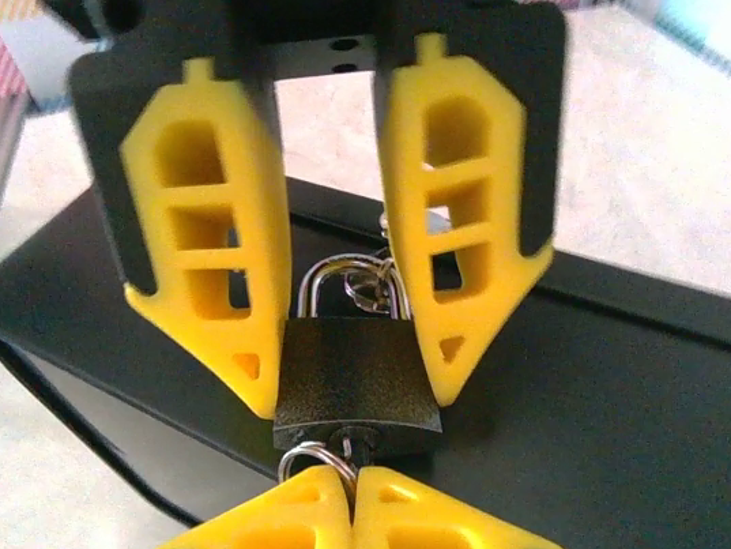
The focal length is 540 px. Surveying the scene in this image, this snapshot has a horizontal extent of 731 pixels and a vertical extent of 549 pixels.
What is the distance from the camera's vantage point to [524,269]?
9.4cm

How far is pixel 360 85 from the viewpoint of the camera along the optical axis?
575mm

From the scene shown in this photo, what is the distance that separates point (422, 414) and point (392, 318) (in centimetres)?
2.9

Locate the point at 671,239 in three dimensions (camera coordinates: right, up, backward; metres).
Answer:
(0.222, 0.025, -0.396)

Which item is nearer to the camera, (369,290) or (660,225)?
(369,290)

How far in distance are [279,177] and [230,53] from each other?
38 millimetres

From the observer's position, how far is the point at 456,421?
0.114 meters

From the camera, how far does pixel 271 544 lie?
0.070 metres

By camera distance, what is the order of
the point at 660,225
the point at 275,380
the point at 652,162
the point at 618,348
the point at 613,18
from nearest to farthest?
1. the point at 275,380
2. the point at 618,348
3. the point at 660,225
4. the point at 652,162
5. the point at 613,18

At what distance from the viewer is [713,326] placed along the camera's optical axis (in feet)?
0.411

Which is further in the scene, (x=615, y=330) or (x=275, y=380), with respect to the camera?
(x=615, y=330)

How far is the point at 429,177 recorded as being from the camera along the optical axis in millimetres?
87

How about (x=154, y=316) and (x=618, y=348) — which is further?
(x=618, y=348)

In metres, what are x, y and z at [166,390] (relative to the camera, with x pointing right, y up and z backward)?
(-0.047, -0.028, -0.124)

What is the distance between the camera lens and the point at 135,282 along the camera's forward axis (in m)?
0.089

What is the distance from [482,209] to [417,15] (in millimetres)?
32

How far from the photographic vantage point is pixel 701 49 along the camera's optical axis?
59.9 centimetres

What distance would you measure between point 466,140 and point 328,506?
6.2cm

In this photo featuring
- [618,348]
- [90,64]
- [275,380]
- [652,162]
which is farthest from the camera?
[652,162]

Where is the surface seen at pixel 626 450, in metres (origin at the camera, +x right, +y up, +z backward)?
(0.053, -0.036, -0.108)

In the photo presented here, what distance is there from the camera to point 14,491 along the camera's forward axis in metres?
0.286

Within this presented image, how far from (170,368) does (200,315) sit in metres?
0.044
